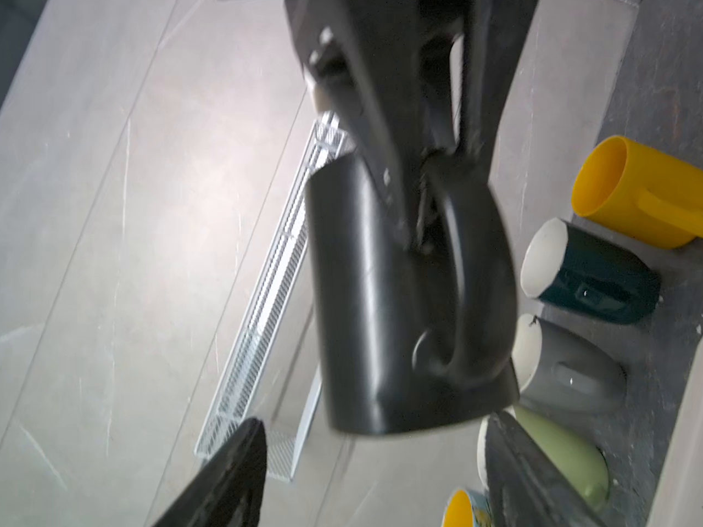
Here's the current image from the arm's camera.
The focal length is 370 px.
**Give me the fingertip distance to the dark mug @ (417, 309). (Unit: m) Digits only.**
0.041

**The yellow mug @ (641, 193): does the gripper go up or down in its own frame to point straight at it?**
down

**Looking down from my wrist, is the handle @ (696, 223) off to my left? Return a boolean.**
False

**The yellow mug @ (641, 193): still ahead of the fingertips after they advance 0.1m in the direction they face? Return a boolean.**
True

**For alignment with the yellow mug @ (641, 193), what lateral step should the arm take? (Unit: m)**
right 0.235

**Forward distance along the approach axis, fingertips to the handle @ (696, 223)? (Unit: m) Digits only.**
0.207

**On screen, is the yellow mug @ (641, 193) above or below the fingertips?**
Above

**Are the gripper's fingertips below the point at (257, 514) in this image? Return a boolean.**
False

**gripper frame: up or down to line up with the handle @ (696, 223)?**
down

